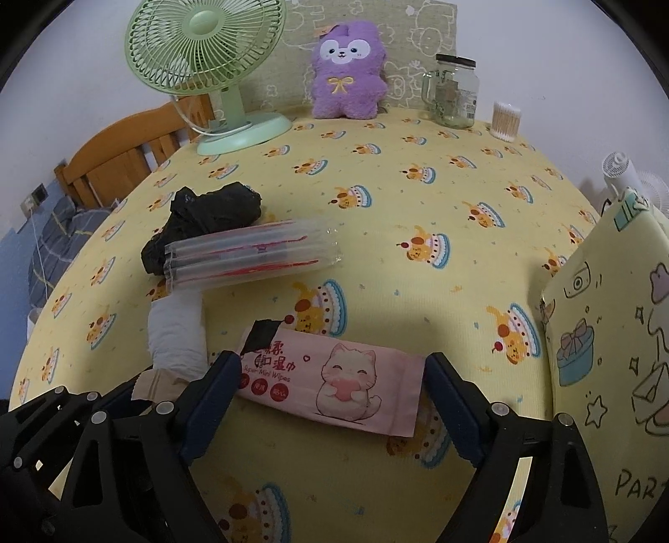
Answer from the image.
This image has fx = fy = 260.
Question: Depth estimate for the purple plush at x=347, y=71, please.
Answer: I'd say 0.319 meters.

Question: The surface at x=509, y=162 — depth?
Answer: The depth is 0.264 meters.

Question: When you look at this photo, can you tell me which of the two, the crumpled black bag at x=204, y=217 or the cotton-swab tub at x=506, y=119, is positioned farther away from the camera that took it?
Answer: The cotton-swab tub is deeper.

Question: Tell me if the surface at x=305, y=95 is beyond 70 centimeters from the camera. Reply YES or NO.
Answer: NO.

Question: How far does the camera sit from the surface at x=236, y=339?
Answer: About 0.133 meters.

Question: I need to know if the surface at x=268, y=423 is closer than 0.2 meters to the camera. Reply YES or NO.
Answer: YES.

